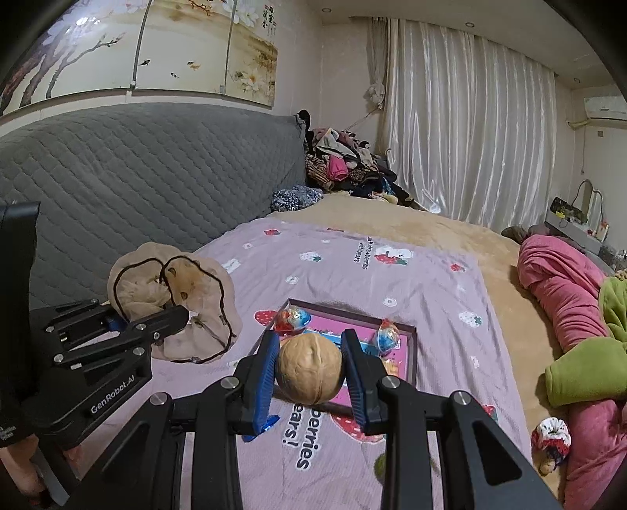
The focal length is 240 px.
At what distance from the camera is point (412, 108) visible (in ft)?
6.103

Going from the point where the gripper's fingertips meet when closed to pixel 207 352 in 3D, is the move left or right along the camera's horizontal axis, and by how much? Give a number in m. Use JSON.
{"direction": "left", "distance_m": 0.078}

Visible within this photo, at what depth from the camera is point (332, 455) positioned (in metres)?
0.278

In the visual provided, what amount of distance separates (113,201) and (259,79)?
136.4 centimetres

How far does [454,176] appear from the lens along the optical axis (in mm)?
2028

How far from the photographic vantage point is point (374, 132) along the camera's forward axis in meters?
2.228

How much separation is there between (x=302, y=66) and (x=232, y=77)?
1.147m

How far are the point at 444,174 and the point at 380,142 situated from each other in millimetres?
759

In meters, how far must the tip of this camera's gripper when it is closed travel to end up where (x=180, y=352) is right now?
0.102

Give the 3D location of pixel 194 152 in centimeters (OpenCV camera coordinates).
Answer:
(-45.5, -47.3, 77.2)

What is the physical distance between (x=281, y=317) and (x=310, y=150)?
1707 millimetres

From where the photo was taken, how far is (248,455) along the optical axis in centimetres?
26.8

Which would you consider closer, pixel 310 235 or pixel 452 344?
pixel 452 344

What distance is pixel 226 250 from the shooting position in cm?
78.5

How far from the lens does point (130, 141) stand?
0.506 m

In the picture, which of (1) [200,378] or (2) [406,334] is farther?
(2) [406,334]

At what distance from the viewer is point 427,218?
1332 millimetres

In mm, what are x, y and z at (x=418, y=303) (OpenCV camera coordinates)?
(280, 77, 585)

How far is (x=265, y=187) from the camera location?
125.6cm

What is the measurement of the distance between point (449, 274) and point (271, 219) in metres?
0.783

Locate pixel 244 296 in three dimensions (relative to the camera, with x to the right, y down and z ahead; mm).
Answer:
(-169, 56, 596)

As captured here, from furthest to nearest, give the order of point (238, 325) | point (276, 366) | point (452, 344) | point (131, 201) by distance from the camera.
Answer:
point (131, 201) → point (452, 344) → point (238, 325) → point (276, 366)

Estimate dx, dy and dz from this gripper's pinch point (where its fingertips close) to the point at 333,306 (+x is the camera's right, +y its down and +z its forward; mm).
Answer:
(51, 40, 440)

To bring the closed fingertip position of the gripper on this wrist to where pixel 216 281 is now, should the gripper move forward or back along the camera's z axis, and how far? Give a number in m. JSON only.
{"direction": "forward", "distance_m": 0.039}

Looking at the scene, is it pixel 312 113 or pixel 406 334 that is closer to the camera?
pixel 406 334

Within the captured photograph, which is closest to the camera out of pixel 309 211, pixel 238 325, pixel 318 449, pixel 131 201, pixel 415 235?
pixel 238 325

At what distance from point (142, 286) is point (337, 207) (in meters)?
1.324
